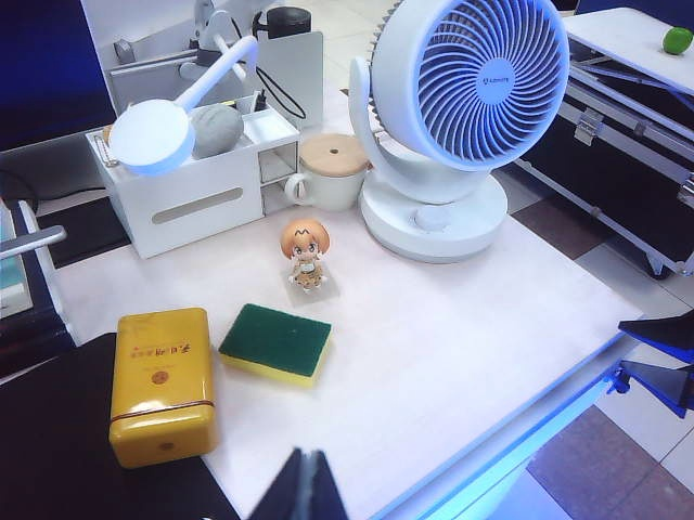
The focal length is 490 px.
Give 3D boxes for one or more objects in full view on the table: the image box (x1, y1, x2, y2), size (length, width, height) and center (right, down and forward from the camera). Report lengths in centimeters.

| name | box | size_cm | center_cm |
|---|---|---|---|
| anime figurine | [281, 219, 330, 291] | [5.3, 3.6, 9.7] | [-4.8, 0.5, 58.5] |

